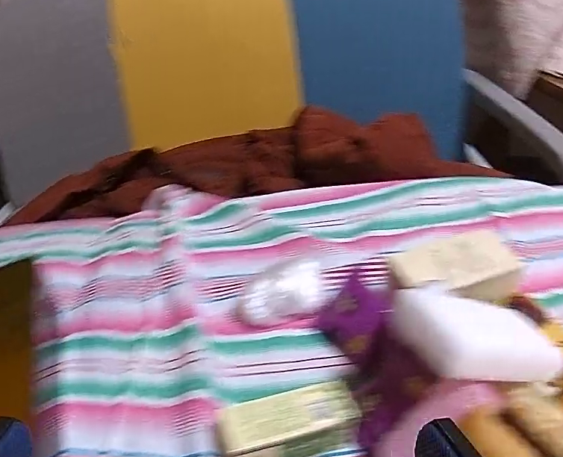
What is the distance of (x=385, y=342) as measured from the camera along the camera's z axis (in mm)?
284

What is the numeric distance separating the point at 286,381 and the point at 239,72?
77.4 centimetres

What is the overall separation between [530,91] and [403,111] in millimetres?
318

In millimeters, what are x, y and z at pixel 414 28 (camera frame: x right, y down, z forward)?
(295, -437, 907)

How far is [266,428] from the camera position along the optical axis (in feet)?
0.744

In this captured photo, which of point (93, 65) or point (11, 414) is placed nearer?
point (11, 414)

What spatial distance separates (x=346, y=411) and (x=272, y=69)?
81.9cm

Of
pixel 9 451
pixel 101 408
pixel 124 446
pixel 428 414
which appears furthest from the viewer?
pixel 101 408

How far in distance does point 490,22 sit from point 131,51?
80.5cm

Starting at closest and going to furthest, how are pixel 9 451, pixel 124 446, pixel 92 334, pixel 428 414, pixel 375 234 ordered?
pixel 9 451 → pixel 428 414 → pixel 124 446 → pixel 92 334 → pixel 375 234

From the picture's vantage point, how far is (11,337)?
34.1 centimetres

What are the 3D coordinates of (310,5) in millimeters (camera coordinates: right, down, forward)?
(72, -471, 889)

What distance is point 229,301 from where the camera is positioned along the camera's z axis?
1.193 feet

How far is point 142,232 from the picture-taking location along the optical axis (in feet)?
1.520

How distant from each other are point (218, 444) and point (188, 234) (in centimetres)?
24.3

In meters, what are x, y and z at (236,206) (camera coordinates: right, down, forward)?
(-0.046, -0.023, 0.469)

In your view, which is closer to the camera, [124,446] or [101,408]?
[124,446]

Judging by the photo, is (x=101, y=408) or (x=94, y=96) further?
(x=94, y=96)

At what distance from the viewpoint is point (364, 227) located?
44.1 centimetres

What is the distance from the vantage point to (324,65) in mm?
928

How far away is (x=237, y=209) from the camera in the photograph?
18.37 inches

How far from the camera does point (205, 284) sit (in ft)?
1.262

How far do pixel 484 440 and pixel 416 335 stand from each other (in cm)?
6.1
